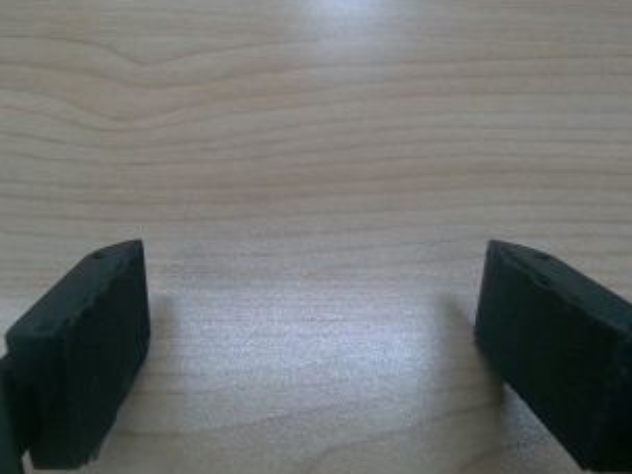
Q: Depth reading at the spot at pixel [610, 49]? Roughly is fine.
A: Estimated at 17 cm.
Q: Depth check: is the spot at pixel [535, 358] in front of the spot at pixel [441, 193] from the camera's point of view?
A: yes
Q: From this vantage point, how far off is the spot at pixel [384, 376]? Roughly is fine.
A: 10 cm, roughly.
